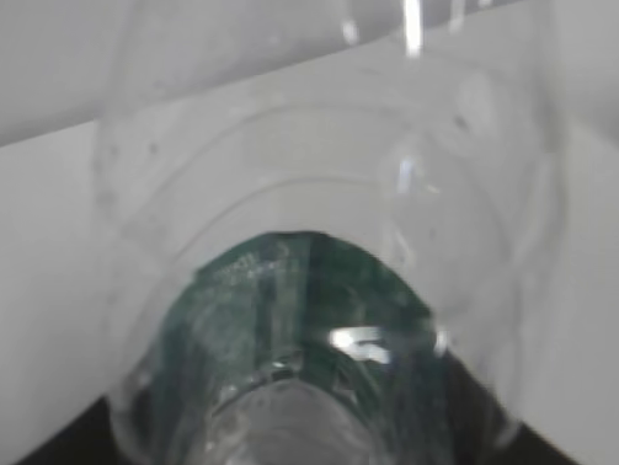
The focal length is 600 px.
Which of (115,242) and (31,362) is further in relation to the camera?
(115,242)

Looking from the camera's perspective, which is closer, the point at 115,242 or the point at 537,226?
the point at 115,242

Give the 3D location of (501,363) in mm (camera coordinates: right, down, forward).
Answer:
(63, 42, 204)

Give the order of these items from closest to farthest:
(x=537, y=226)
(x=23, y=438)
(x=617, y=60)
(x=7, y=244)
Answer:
(x=23, y=438), (x=7, y=244), (x=537, y=226), (x=617, y=60)

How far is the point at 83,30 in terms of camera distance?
25.4 centimetres

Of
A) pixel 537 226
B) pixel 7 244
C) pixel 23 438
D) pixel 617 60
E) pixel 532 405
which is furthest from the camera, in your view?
pixel 617 60

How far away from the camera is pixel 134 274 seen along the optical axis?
0.22 m

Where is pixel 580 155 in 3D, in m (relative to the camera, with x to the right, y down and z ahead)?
(0.129, -0.037, 0.294)

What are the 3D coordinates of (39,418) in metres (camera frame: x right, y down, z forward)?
(-0.077, 0.053, 0.176)

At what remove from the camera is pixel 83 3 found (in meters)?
0.25

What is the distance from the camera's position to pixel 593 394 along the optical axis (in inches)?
7.84

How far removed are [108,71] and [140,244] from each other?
9.7 cm

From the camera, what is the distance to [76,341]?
195 millimetres

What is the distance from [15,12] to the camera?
9.15 inches

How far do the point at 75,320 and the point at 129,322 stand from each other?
0.02 meters

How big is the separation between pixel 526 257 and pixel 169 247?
0.14 meters

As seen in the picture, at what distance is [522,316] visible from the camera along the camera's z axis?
0.22 m

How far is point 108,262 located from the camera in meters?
0.22

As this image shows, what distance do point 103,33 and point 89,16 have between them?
11mm

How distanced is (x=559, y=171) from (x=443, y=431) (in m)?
0.23

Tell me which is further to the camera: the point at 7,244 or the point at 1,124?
the point at 1,124

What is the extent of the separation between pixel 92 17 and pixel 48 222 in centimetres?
9.1

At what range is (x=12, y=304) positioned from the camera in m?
0.20
